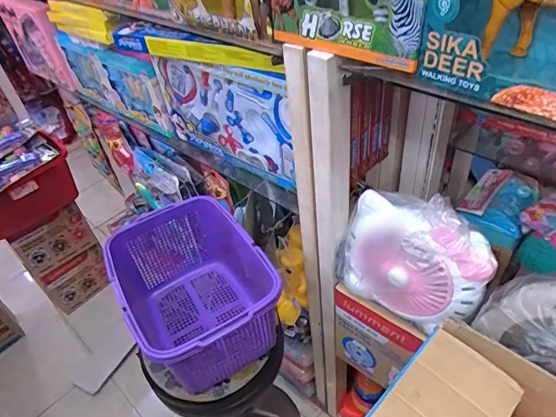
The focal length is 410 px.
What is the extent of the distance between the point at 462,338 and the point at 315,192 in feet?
1.140

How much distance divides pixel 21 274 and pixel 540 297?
242.7 centimetres

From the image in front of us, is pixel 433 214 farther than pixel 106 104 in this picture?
No

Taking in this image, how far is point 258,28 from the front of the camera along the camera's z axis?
677 mm

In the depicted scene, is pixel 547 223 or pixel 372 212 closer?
pixel 372 212

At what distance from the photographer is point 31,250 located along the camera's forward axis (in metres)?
1.586

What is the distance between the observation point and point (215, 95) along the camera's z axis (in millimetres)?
938

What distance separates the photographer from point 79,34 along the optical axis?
1.127m

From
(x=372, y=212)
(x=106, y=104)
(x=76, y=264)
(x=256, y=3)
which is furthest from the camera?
(x=76, y=264)

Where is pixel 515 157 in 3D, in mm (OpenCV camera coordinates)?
(1204, -257, 2098)

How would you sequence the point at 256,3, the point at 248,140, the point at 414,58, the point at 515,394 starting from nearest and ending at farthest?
the point at 414,58 → the point at 515,394 → the point at 256,3 → the point at 248,140

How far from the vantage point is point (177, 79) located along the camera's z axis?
98.1 cm

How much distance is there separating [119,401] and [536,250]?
4.870 feet

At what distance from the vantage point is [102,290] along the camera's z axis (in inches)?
72.68

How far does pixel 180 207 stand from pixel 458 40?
0.732 metres

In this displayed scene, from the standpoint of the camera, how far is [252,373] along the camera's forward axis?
900mm

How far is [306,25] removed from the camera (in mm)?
583

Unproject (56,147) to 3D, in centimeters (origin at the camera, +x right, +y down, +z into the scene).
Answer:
(-76.2, -20.9, 142.4)

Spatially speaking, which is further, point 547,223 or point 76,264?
point 76,264

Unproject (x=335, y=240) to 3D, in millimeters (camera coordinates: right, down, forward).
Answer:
(116, 65, 837)

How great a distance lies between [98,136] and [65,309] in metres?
0.797

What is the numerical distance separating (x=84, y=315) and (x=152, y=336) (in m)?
0.949

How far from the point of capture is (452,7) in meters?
0.462
